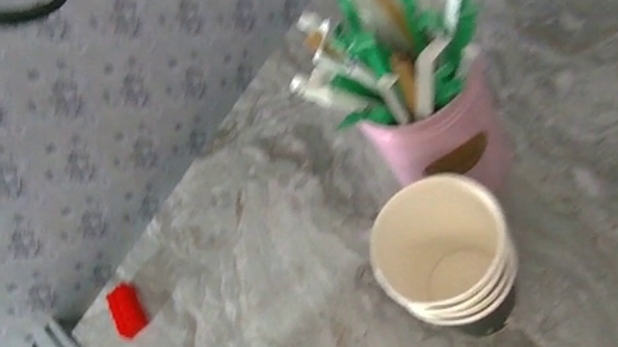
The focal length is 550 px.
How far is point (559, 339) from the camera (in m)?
0.443
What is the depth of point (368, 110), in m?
0.407
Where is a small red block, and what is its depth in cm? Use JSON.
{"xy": [128, 315], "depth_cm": 65.1}
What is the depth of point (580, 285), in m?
0.450
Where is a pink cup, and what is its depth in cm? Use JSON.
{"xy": [462, 139], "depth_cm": 42.7}
